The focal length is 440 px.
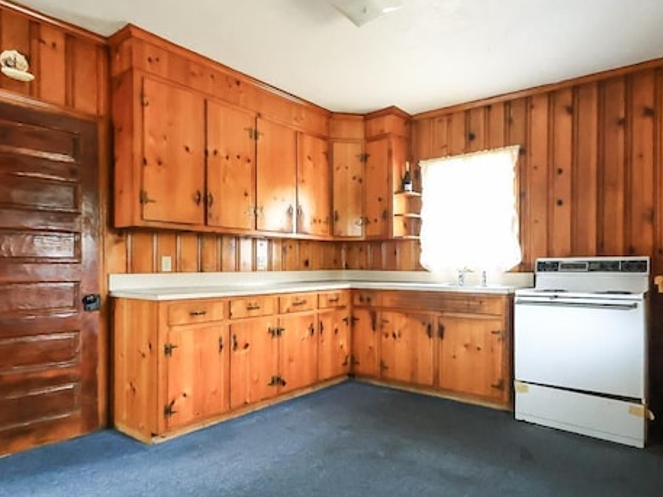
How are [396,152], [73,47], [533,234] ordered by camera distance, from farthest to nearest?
[396,152] > [533,234] > [73,47]

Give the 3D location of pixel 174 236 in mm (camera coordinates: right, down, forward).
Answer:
(-1170, -85, 3484)

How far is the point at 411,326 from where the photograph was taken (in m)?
3.79

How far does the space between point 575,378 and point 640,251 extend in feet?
3.65

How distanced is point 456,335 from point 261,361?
60.9 inches

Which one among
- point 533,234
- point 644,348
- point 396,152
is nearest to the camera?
point 644,348

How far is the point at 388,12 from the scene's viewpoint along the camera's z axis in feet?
8.43

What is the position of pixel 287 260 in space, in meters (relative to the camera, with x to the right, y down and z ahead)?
(-0.41, 0.12, 4.38)

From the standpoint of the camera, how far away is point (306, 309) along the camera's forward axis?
3776 millimetres

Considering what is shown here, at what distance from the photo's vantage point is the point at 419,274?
4300mm

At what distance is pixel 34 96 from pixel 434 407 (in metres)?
3.38

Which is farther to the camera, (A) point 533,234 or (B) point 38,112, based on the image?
(A) point 533,234

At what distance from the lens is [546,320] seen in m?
2.90

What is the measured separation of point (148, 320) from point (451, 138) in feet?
9.89

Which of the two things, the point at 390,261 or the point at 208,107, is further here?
the point at 390,261

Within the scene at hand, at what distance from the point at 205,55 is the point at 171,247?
4.65 ft

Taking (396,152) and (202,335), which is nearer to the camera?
(202,335)

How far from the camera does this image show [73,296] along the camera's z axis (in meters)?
2.96

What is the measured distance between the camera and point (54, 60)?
116 inches

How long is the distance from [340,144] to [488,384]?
2654mm

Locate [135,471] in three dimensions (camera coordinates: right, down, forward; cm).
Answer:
(-102, 118, 241)

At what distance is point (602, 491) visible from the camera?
2.00 meters

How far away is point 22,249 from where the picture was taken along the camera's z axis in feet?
9.06
